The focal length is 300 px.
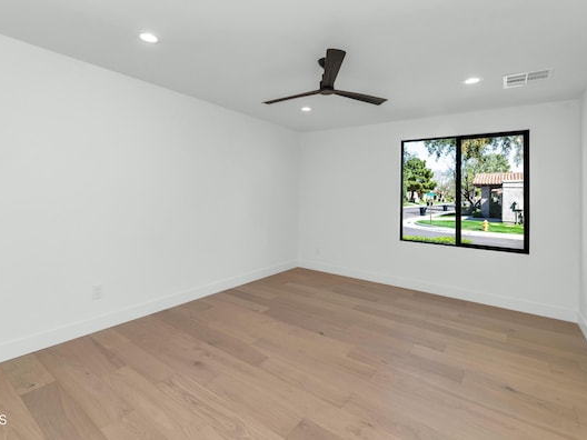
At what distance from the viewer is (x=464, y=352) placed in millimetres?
2647

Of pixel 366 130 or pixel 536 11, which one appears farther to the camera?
pixel 366 130

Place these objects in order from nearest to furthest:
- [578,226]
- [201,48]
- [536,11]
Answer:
[536,11], [201,48], [578,226]

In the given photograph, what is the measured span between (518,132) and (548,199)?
85 cm

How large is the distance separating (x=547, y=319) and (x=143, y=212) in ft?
15.1

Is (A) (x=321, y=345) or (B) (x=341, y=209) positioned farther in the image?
(B) (x=341, y=209)

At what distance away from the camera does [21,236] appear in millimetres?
2376

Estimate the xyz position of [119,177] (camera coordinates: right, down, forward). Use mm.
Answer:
(-1743, -426, 2991)

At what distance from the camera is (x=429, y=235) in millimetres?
4404

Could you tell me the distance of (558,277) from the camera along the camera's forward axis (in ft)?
11.4

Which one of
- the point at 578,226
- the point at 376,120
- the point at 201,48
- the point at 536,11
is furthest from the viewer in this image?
the point at 376,120

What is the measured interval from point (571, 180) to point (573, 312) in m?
1.45

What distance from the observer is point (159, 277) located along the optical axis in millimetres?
3380

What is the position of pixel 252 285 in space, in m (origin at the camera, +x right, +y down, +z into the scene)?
(-0.60, 0.96, 4.44)

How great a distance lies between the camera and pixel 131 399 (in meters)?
1.93

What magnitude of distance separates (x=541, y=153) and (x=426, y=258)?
5.94 feet

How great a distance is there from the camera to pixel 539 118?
11.6 feet

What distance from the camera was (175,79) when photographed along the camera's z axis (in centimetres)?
304

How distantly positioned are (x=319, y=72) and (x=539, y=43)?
1.64m

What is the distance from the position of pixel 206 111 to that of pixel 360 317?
3.08m

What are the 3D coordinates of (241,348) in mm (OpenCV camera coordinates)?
(-455, 1118, 2626)

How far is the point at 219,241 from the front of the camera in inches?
160
